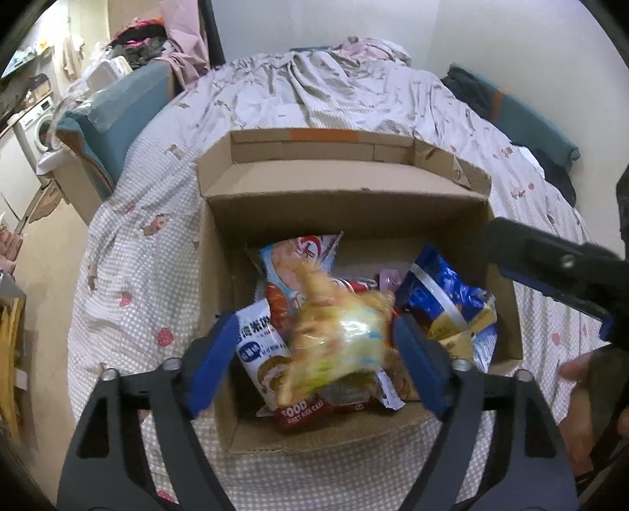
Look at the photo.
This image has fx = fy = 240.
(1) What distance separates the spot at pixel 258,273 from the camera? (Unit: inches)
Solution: 9.7 inches.
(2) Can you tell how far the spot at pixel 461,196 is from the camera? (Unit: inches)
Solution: 8.2 inches.
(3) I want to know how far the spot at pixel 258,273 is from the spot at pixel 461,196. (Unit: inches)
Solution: 8.8 inches.
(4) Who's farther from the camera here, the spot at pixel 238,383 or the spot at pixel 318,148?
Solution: The spot at pixel 318,148.
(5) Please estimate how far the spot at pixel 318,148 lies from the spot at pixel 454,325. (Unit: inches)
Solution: 11.2 inches.
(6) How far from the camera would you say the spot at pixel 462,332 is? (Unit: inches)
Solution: 6.2 inches.
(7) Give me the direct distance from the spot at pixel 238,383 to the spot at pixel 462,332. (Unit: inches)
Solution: 7.8 inches.
